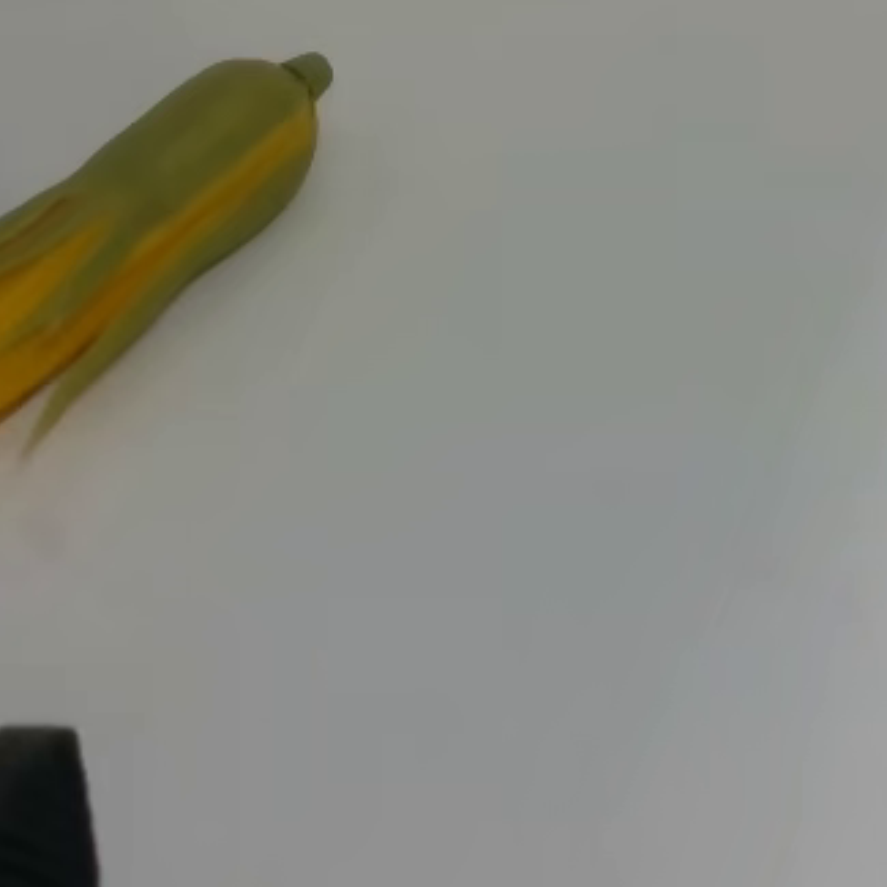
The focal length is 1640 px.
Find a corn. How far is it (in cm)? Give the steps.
Location: (66, 279)
Edge pixels: (41, 195), (138, 337)
Size in pixels = √((138 − 41)² + (337 − 195)²) = 172 px
Physical size ≈ 5.0 cm
Distance = focal length × physical size ÷ size in pixels = 1640 × 5.0 ÷ 172 = 47.7 cm
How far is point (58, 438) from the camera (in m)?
0.49
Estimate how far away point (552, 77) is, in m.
0.62
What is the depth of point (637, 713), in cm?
42.9
